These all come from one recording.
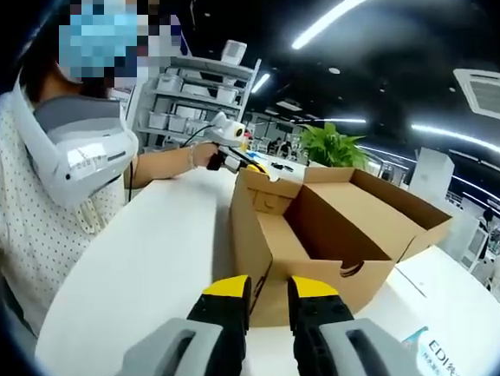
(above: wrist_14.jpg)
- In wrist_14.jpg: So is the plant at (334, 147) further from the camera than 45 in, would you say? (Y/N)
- N
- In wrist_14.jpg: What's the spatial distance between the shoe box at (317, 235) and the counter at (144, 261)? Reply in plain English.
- Approximately 10.7 in.
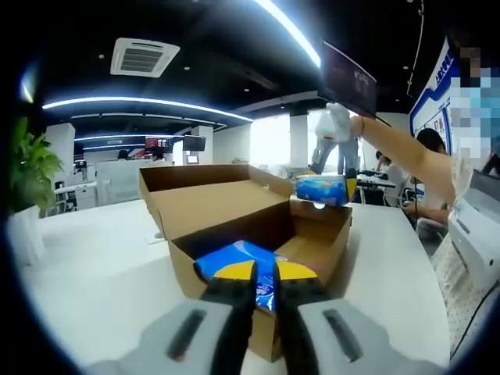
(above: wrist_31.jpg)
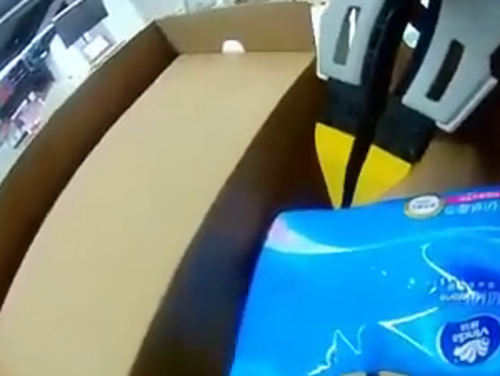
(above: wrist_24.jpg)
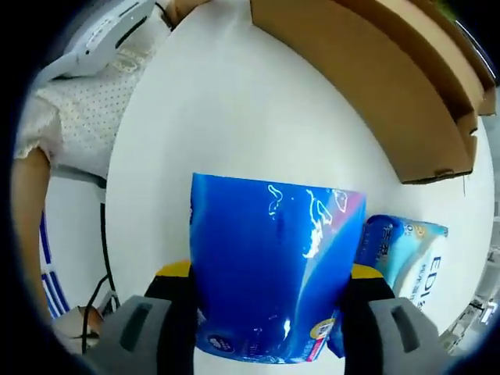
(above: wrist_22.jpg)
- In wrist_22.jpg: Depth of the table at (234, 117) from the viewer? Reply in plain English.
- I'd say 5.4 in.
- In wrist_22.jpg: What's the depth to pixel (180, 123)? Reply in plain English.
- It's roughly 5.4 in from the lens.
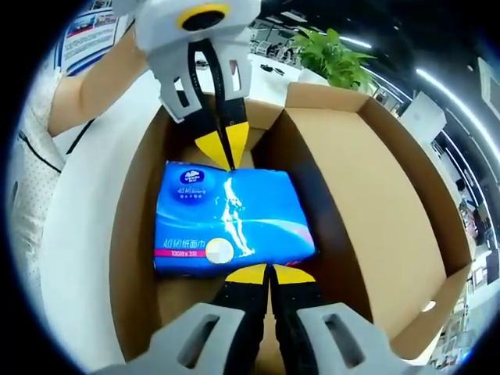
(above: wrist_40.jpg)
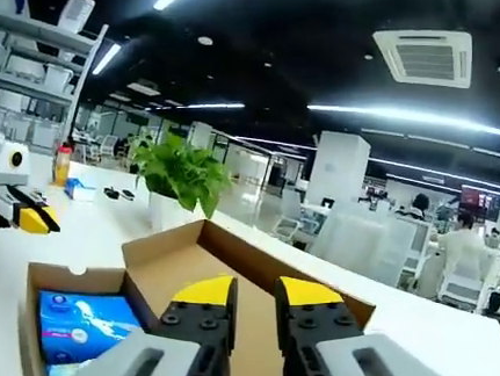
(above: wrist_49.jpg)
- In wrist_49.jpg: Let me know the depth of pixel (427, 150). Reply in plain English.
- I'd estimate 170.6 in.
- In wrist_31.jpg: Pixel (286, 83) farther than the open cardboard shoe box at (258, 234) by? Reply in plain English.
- Close to 110.4 in.
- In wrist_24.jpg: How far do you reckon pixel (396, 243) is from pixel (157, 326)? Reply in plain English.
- Just about 4.3 in.
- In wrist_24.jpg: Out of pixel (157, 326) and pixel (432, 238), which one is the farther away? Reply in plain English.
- Pixel (157, 326) is deeper.
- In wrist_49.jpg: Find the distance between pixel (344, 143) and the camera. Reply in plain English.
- I'd estimate 201.7 in.
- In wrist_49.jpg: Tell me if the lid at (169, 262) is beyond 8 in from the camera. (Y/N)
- Y
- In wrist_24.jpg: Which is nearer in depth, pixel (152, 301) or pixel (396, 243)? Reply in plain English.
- The closer one is pixel (396, 243).
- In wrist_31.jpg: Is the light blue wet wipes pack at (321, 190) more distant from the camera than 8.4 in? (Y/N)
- Y
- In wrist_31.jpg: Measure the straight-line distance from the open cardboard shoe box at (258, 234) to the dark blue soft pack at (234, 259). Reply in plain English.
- It's about 4.4 in.
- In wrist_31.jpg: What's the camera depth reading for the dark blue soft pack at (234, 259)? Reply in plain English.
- It's about 7.7 in away.
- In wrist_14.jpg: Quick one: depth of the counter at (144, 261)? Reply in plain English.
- Somewhere near 7.3 in.
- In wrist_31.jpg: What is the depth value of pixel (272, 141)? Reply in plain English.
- That's 197.4 in.
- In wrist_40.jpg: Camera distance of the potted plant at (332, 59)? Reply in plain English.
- Depth: 15.8 in.
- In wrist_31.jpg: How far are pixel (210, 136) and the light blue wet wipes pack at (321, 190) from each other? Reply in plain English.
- approx 236.2 in
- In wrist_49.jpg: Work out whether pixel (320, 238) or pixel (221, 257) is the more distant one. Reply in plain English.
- Pixel (320, 238), I'd say.
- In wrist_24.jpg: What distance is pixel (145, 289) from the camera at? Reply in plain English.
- The depth is 6.1 in.
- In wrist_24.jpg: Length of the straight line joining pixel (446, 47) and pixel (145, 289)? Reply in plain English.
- 6.4 in
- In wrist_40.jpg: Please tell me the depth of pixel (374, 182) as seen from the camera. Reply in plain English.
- The depth is 5.6 in.
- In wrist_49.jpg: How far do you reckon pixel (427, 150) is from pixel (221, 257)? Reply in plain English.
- approx 224.1 in
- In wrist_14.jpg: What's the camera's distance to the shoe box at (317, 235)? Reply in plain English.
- Roughly 11.6 in.
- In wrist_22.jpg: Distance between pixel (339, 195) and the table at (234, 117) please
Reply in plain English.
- They're about 4.4 in apart.
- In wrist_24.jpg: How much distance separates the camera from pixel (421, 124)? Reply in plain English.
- Its depth is about 5.0 in.
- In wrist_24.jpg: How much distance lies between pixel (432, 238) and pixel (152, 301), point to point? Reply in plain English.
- My estimate is 4.8 in.
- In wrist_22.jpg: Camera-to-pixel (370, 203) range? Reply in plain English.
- Around 5.1 in.
